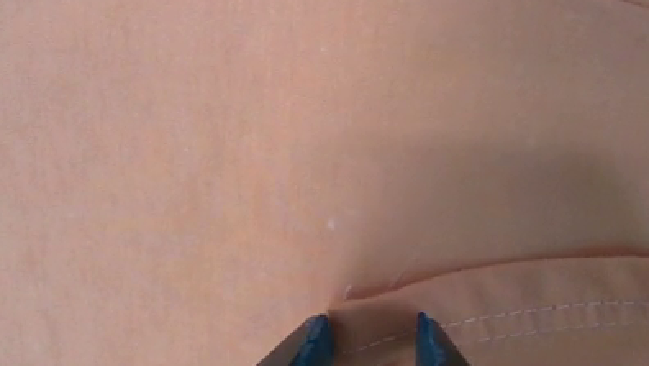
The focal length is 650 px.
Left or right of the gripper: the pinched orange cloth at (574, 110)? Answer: right
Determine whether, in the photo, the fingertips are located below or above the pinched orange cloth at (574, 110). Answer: below
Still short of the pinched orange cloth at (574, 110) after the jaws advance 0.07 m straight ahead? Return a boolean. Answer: false
